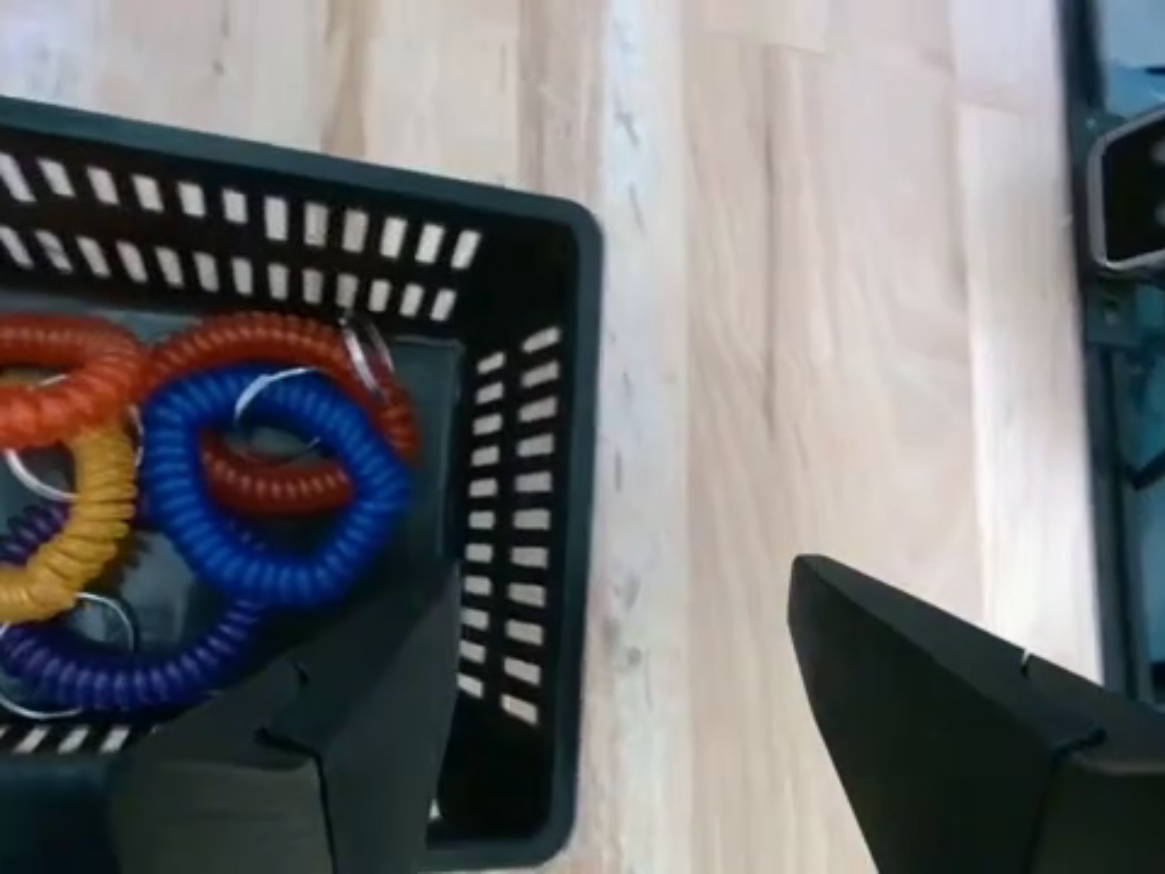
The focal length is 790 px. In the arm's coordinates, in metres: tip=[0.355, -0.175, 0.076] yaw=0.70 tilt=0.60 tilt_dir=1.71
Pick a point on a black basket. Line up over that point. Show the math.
Black basket: at (520, 486)
Where the gripper would land: (566, 579)
Error right in the picture ≈ -0.001 m
Error up in the picture ≈ 0.017 m
Picture right, in the arm's axes = (cos(yaw), sin(yaw)) = (cos(0.70), sin(0.70)) = (0.765, 0.644)
Picture up, in the arm's axes = (-sin(yaw), cos(yaw)) = (-0.644, 0.765)
Move = error right × picture right + error up × picture up = -0.001 × (0.765, 0.644) + 0.017 × (-0.644, 0.765) = (-0.012, 0.012) m
New position = tip + move = (0.355, -0.175) + (-0.012, 0.012) = (0.343, -0.163) m
Length of the move = √((-0.012)² + 0.012²) = 0.017 m
Lined up already (within 0.02 m)? 0.017 < 0.02, so yes
